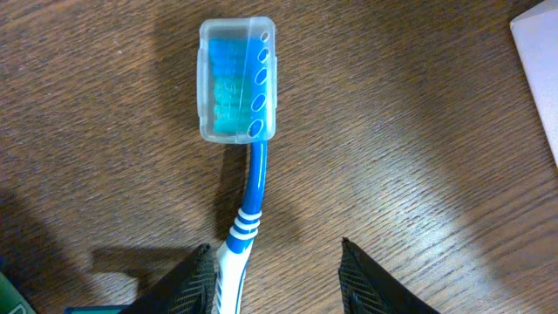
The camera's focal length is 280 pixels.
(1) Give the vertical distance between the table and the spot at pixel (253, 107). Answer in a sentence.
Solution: Its height is 1.8 centimetres.
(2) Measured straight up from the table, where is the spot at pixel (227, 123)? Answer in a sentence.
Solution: It's 1.6 centimetres up.
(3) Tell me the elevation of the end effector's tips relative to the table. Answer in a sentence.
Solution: I'd estimate 1.6 centimetres.
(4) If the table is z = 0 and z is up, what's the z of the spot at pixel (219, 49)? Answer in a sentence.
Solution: It's 1.7 centimetres up.
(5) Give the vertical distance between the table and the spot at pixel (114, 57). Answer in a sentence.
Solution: It's 0.0 centimetres up.
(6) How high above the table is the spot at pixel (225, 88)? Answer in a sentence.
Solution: It's 1.6 centimetres up.
